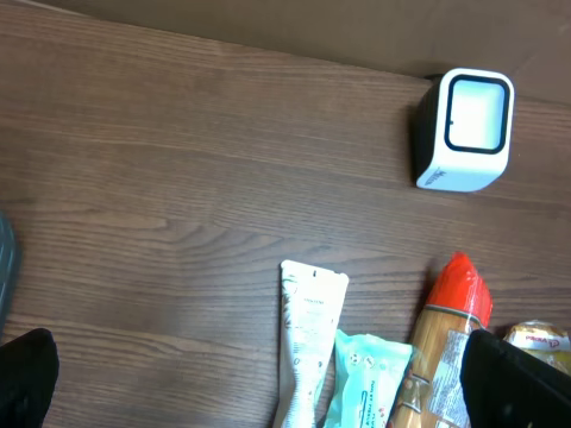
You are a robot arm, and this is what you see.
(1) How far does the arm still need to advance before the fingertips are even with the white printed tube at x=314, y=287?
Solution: 0.267 m
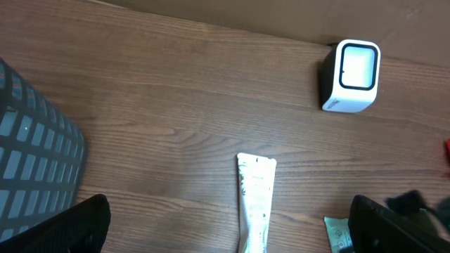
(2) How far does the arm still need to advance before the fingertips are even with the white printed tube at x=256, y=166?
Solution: 0.275 m
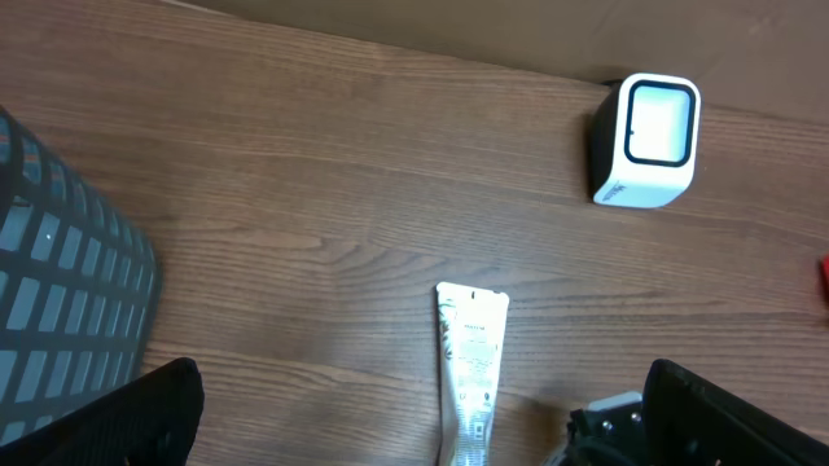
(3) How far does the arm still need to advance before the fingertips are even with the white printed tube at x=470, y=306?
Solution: 0.274 m
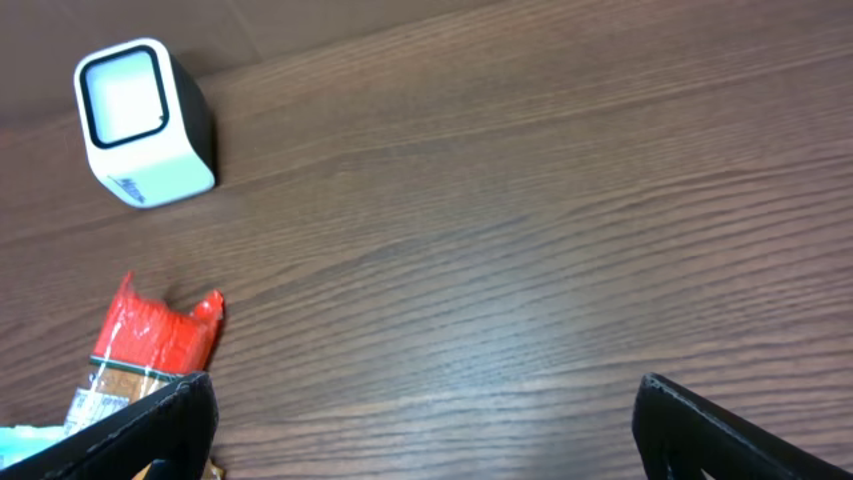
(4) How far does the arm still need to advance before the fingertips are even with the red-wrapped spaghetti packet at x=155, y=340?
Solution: 0.173 m
